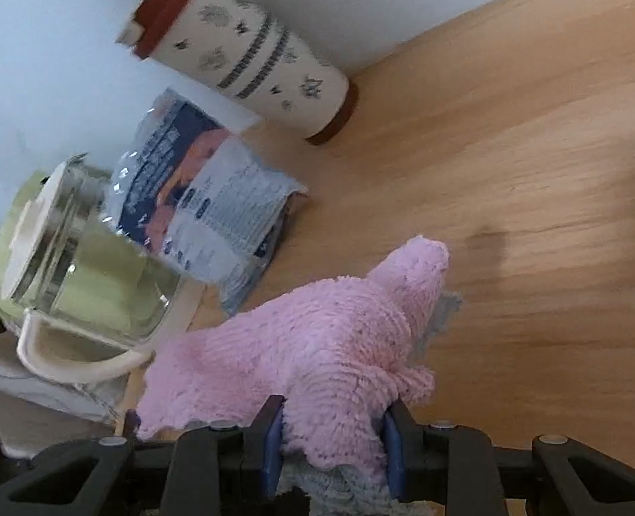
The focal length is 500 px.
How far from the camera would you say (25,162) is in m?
0.72

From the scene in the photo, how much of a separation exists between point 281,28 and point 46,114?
391 mm

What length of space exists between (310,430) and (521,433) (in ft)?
0.38

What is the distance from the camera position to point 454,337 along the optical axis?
23.0cm

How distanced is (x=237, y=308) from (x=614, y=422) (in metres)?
0.31

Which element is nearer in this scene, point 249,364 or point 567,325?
point 249,364

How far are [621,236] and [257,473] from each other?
0.568 feet

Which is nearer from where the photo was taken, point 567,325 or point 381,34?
point 567,325

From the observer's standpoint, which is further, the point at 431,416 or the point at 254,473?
the point at 431,416

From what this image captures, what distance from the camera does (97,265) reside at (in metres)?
0.44

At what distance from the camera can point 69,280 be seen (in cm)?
42.1

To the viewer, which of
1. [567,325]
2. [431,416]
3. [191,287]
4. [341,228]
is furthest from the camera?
[191,287]

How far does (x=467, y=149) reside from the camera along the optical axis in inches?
10.75

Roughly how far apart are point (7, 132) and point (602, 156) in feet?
2.44

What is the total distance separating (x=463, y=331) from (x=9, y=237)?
0.46 metres

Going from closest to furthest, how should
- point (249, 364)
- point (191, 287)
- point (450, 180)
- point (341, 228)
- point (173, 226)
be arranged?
point (249, 364)
point (450, 180)
point (341, 228)
point (173, 226)
point (191, 287)

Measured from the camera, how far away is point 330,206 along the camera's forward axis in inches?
14.28

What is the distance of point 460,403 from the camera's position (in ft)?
0.70

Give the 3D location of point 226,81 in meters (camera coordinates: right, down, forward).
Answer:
(-0.068, -0.130, 0.349)

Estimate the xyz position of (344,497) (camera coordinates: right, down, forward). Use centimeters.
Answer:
(0.6, 6.0, 11.5)

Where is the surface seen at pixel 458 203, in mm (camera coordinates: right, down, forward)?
(76, -30, 263)

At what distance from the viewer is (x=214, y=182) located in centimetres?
37.8

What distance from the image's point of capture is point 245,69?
0.34 m
